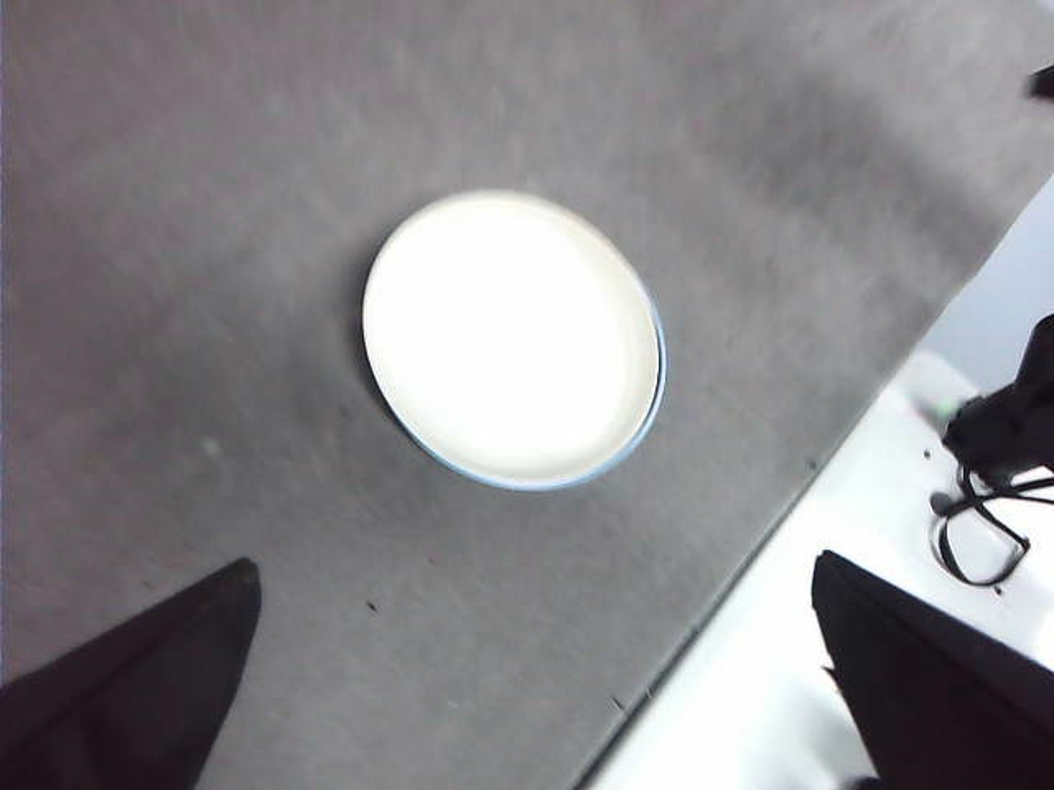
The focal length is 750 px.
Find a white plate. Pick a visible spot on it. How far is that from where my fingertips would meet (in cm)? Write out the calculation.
Where the fingertips would meet: pixel (545, 575), depth ≈ 12.3 cm
White plate: pixel (509, 338), depth ≈ 51.5 cm
Forward = object depth − fingertip depth = 51.5 − 12.3 = 39.2 cm
Right of the fingertips ≈ -2.2 cm
Down from the fingertips ≈ -7.0 cm
Distance = √(forward² + right² + down²) = √(39.2² + (-2.2)² + (-7.0)²) = 39.9 cm
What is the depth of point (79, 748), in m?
0.08
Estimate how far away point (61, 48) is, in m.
0.53
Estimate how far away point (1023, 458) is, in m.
0.51
